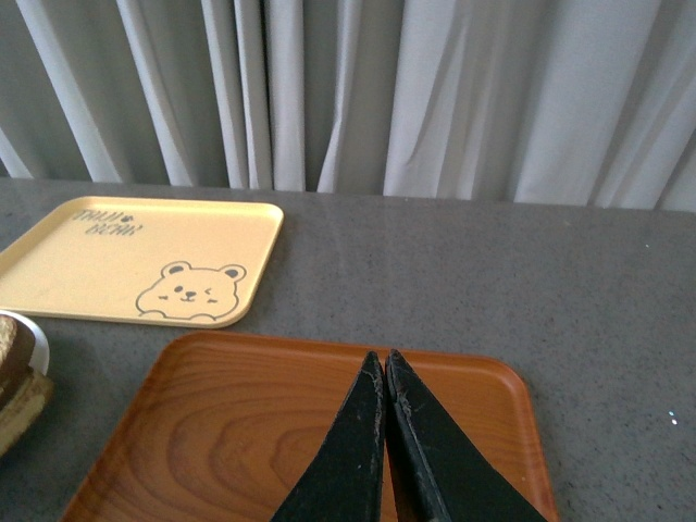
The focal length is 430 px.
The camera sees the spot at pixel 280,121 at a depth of 22 inches.
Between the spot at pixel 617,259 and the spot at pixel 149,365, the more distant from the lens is the spot at pixel 617,259.
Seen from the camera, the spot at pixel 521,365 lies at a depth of 15 inches.
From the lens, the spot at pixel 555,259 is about 20 inches away.
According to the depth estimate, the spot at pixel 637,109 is 20 inches from the camera.
